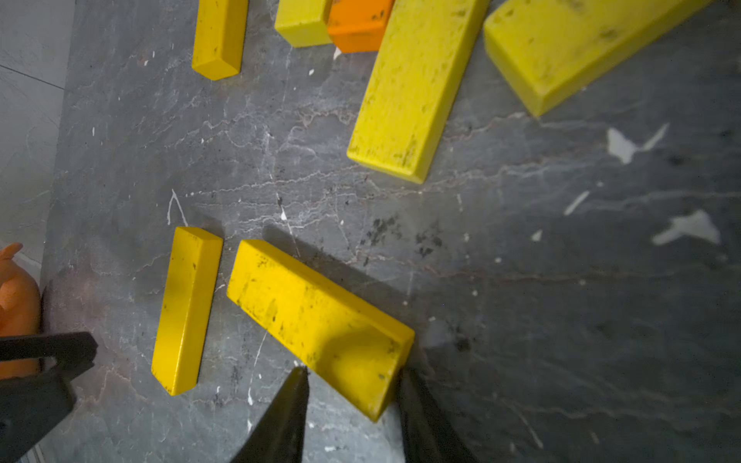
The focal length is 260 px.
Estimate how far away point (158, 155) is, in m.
0.205
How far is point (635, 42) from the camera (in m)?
0.064
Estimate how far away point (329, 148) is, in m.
0.120
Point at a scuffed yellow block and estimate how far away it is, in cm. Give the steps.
Position in the image: (222, 55)
Edges: (195, 36), (244, 41)
Span in pixels = sqrt((244 - 195)**2 + (41 - 36)**2) = 49 px
Physical span ~ 2.9 cm
Distance from the camera = focal length * physical span / span in pixels = 260 * 2.9 / 49 = 15.4 cm
